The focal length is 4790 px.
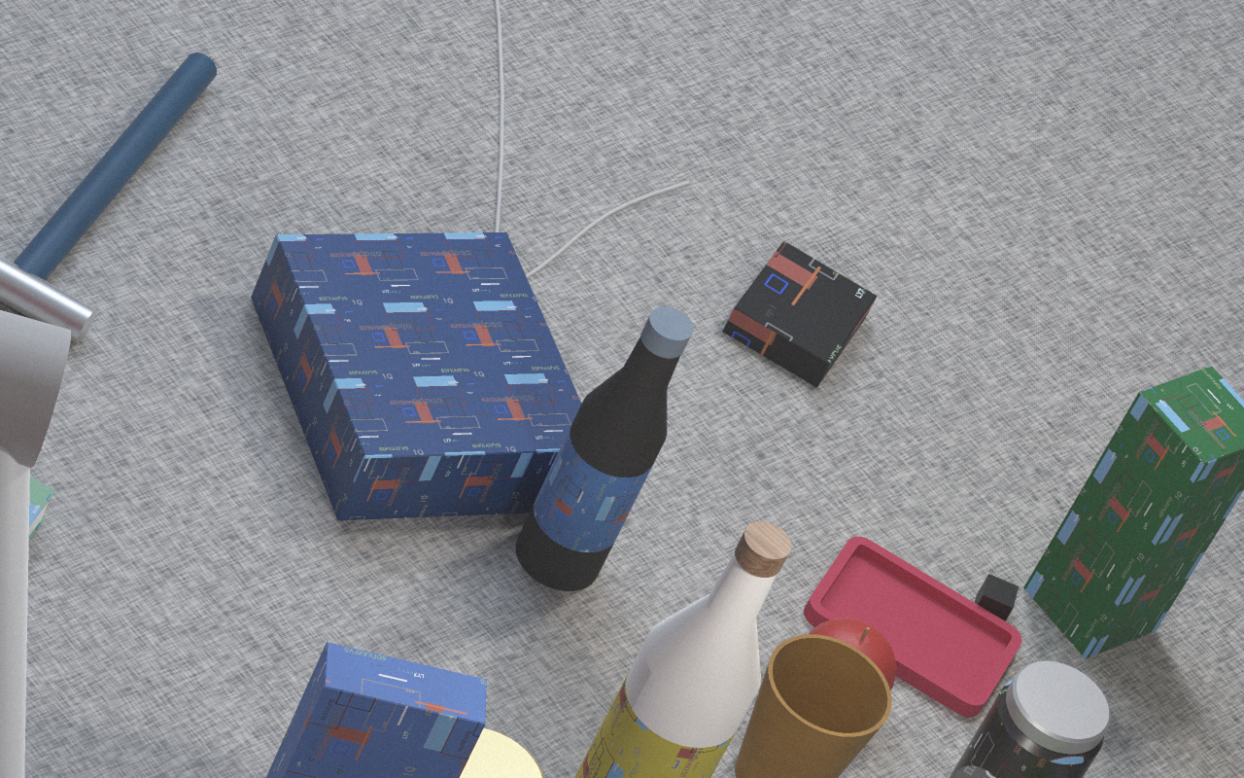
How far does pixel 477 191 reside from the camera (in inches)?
136.61

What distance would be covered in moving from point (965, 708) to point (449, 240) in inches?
18.95

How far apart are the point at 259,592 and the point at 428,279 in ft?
0.94

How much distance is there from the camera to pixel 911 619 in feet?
10.85

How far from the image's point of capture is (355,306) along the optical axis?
3.25m

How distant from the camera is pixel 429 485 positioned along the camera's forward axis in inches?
125.81

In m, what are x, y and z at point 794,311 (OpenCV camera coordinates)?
(0.124, -0.056, 3.454)

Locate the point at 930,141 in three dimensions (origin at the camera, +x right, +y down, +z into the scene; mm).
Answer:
(237, -190, 3687)

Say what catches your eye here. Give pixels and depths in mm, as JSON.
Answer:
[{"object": "jar", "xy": [1041, 725], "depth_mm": 3080}, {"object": "tray", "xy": [918, 624], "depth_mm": 3306}]

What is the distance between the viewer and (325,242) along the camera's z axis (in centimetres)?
328.0

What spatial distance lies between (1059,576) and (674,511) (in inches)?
10.81

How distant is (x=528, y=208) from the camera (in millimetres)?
3475

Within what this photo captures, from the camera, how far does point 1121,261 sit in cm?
366.4

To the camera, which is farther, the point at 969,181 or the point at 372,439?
the point at 969,181

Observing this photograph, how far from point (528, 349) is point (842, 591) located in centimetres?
27.4

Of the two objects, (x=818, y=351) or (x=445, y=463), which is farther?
(x=818, y=351)

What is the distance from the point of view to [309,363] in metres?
3.23

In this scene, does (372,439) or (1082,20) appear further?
(1082,20)
